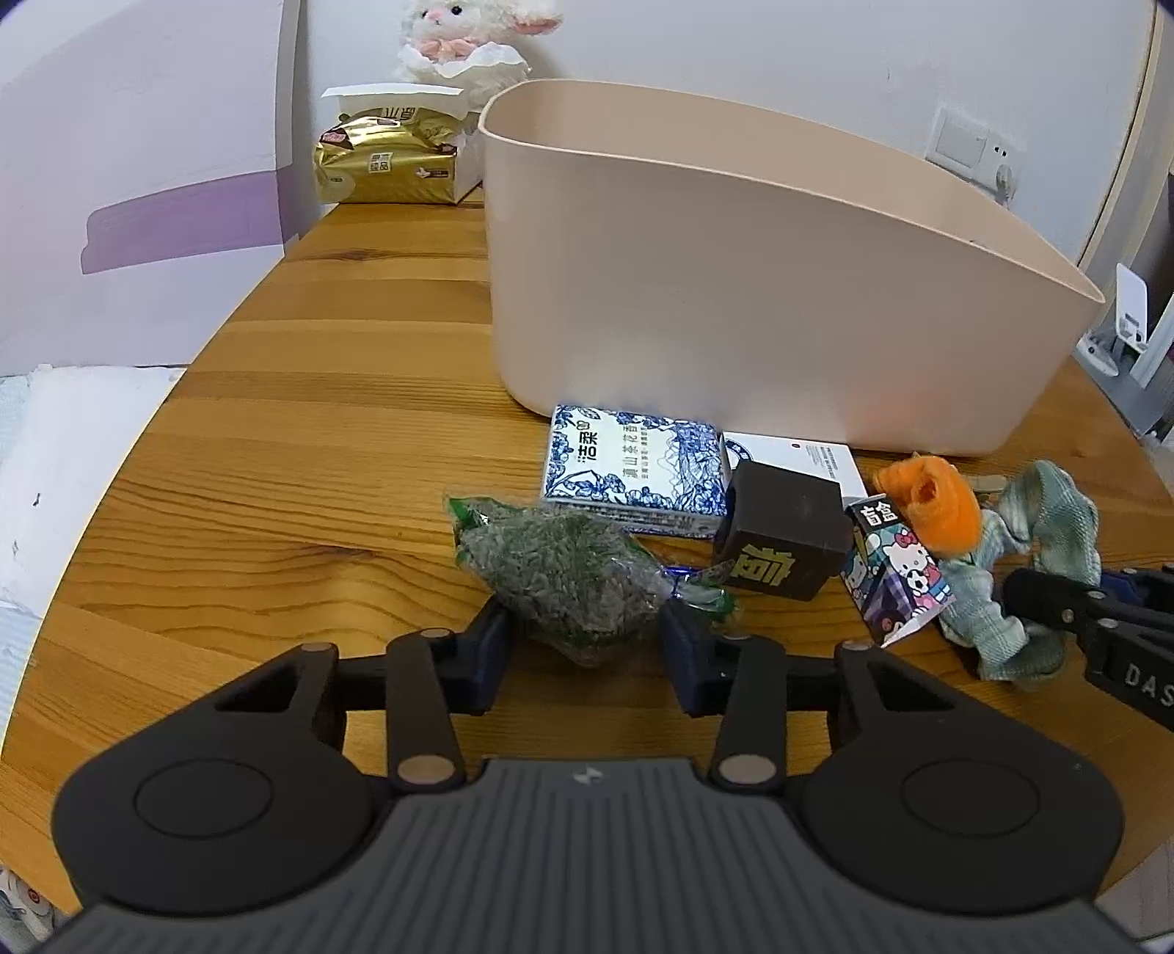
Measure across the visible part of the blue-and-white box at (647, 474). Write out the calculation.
Actual size ≈ 6.2 cm
Opposite edges: (547, 460), (724, 485)
Size in the image = √((724 - 547)² + (485 - 460)²) = 179 px
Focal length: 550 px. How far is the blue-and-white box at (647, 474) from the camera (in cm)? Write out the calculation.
Depth = focal length × actual size / size in the image = 550 × 6.2 / 179 = 19.1 cm
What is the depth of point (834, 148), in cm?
28.7
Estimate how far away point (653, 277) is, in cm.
16.3
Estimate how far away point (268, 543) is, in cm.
17.6
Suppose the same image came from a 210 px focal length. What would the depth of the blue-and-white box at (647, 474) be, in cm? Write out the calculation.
Depth = focal length × actual size / size in the image = 210 × 6.2 / 179 = 7.3 cm
